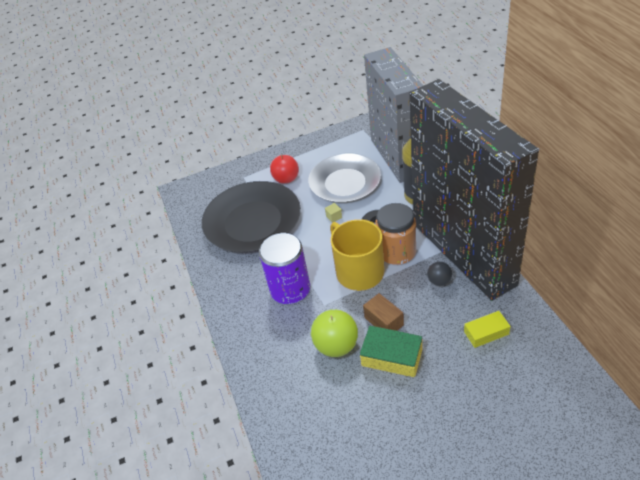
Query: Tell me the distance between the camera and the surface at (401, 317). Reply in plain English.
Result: Its depth is about 106.0 centimetres.
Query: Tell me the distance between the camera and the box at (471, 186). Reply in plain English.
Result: Its depth is about 98.4 centimetres.
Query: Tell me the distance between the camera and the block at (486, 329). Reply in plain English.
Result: Its depth is about 103.0 centimetres.
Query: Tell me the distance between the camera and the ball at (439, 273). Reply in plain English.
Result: Its depth is about 110.0 centimetres.
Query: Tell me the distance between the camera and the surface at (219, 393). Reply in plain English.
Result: Its depth is about 212.5 centimetres.
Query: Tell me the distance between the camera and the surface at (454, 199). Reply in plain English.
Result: Its depth is about 105.0 centimetres.
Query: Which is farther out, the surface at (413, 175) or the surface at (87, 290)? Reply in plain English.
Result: The surface at (87, 290) is further away.
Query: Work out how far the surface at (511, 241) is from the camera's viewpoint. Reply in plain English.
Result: Its depth is about 100.6 centimetres.
